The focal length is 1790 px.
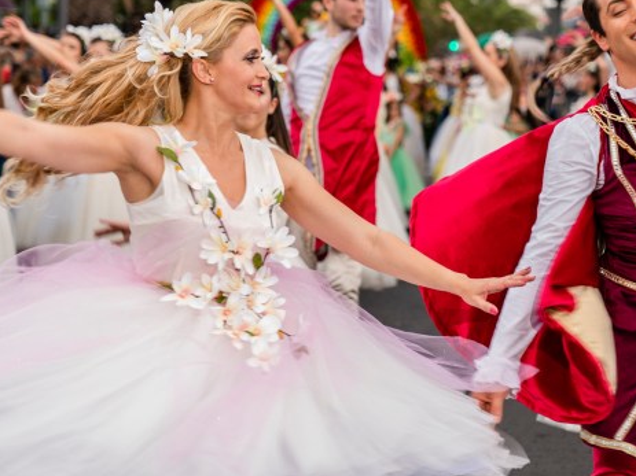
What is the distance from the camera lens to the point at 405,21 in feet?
38.8

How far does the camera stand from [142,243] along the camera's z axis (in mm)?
4461

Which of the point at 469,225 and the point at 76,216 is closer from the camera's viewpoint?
the point at 469,225

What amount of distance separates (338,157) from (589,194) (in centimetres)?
524

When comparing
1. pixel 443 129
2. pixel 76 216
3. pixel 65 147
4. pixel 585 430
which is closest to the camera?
pixel 65 147

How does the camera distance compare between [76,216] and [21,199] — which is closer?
[21,199]

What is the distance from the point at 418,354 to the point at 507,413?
5.49 metres

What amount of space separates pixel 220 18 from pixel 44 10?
3088 cm

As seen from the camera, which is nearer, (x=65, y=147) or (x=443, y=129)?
(x=65, y=147)

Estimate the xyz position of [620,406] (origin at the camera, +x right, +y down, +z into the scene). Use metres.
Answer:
(0.83, 0.47, 4.89)

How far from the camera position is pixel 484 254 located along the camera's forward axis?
5.09 meters

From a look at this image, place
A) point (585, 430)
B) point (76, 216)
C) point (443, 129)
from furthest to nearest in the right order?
point (443, 129)
point (76, 216)
point (585, 430)

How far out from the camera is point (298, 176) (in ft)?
15.2

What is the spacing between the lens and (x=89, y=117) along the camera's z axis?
4.71m

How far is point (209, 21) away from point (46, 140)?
647mm

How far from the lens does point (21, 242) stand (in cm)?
1269

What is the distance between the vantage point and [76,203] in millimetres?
11317

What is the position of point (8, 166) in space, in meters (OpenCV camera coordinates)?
(-0.84, -0.19, 4.93)

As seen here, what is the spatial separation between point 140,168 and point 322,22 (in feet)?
22.7

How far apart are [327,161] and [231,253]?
225 inches

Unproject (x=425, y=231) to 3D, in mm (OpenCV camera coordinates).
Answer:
(311, -20, 5194)

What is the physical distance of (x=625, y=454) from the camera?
4.95 meters

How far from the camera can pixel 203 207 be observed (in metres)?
4.41
